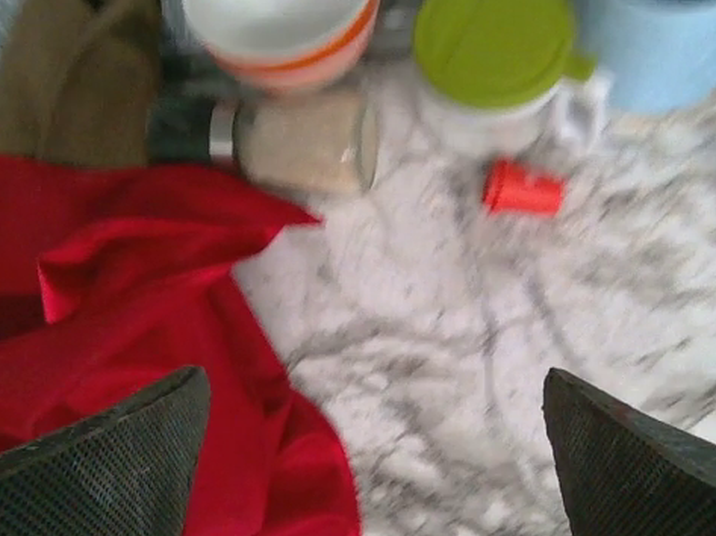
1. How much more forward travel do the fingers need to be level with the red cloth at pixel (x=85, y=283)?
Along where the gripper points, the separation between its tips and the red cloth is 13.1 centimetres.
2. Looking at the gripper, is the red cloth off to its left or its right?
To bring the tool in line with the red cloth, nudge it left.
